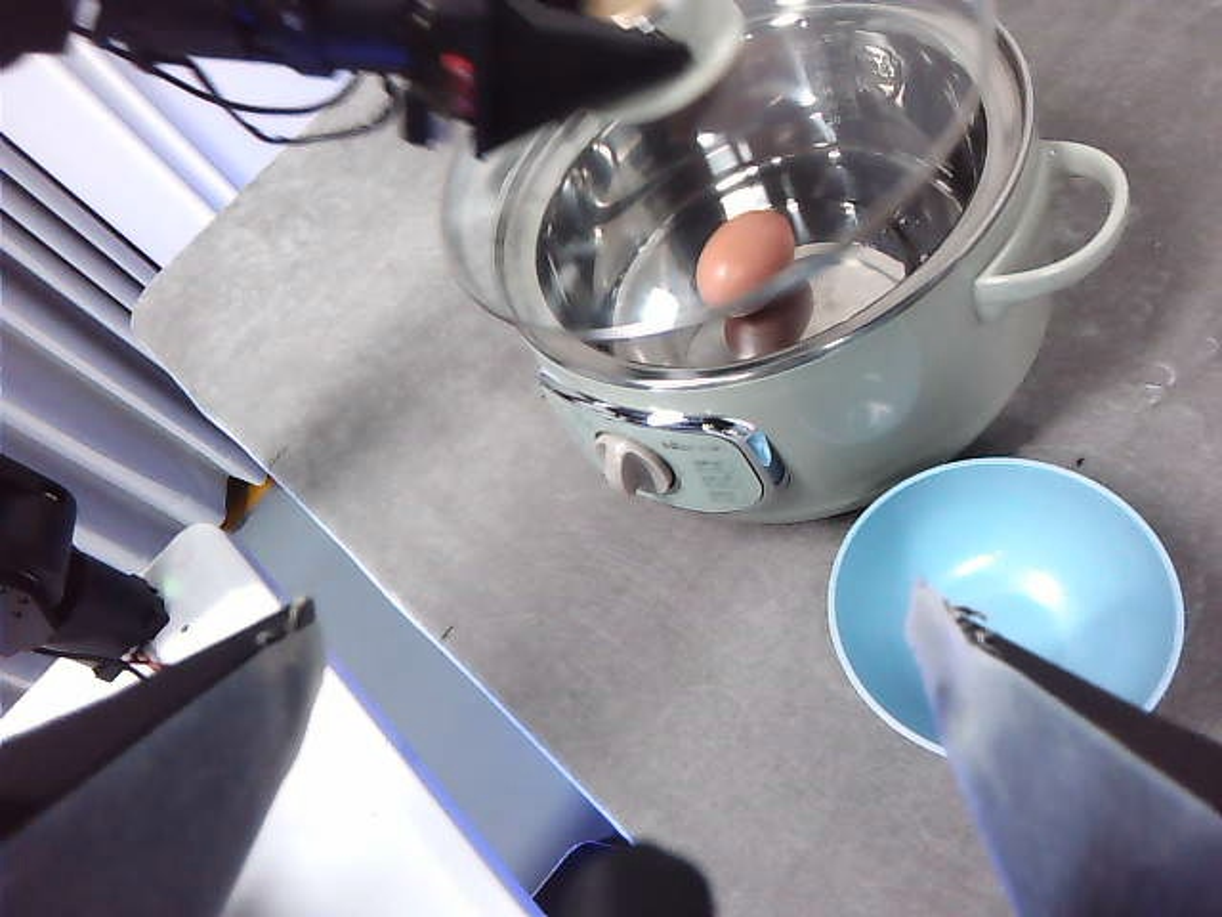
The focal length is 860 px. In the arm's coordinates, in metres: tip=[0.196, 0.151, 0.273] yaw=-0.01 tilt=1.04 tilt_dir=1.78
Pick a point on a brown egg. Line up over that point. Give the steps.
Brown egg: at (745, 260)
Where the gripper would land: (851, 903)
Gap right in the image ≈ 0.002 m
Gap up in the image ≈ 0.262 m
Image right, in the arm's axes = (cos(yaw), sin(yaw)) = (cos(-0.01), sin(-0.01)) = (1.000, -0.010)
Image up, in the arm's axes = (-sin(yaw), cos(yaw)) = (0.010, 1.000)
Move = gap right × image right + gap up × image up = 0.002 × (1.000, -0.010) + 0.262 × (0.010, 1.000) = (0.005, 0.262) m
Goal = tip + move = (0.196, 0.151) + (0.005, 0.262) = (0.201, 0.413) m
Length of the move = √(0.005² + 0.262²) = 0.262 m
Lined up before moving (within 0.02 m)? 0.262 ≥ 0.02, so no
